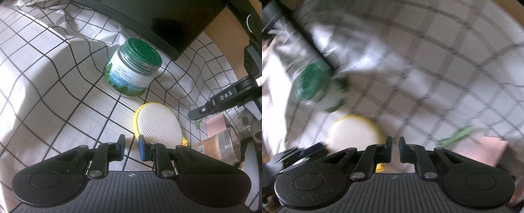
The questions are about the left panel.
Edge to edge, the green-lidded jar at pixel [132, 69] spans 72 mm.
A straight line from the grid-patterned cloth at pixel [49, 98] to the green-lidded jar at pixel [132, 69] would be 120 mm long.
